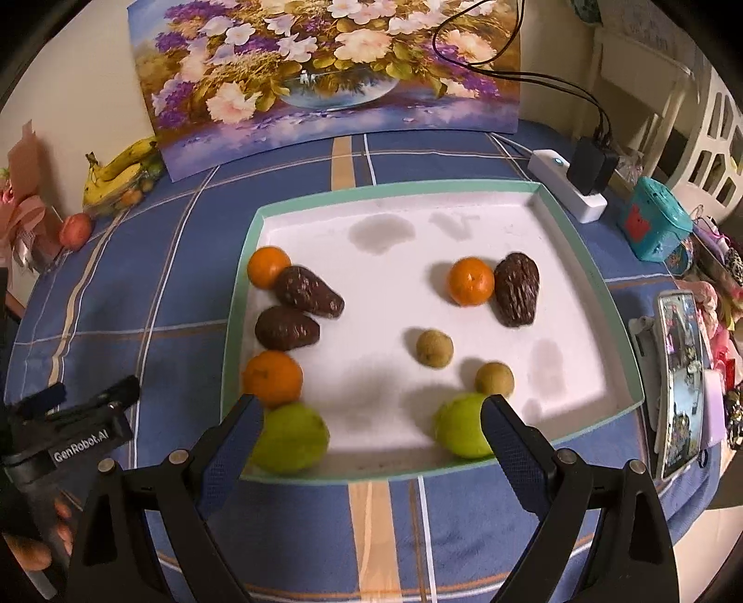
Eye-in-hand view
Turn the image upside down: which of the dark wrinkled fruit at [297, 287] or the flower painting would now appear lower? The flower painting
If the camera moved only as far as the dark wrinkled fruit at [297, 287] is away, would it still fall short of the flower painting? Yes
